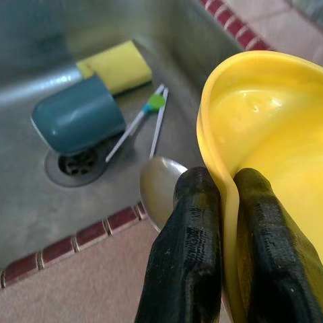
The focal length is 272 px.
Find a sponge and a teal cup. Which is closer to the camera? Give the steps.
Sponge: pixel (116, 67), depth ≈ 40.3 cm
Teal cup: pixel (75, 114), depth ≈ 31.4 cm
Compare the depths: 31.4 < 40.3
Answer: teal cup
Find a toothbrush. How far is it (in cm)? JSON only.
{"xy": [155, 103], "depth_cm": 40.3}
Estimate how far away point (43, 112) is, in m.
0.310
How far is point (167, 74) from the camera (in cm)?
42.3
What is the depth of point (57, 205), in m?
0.331
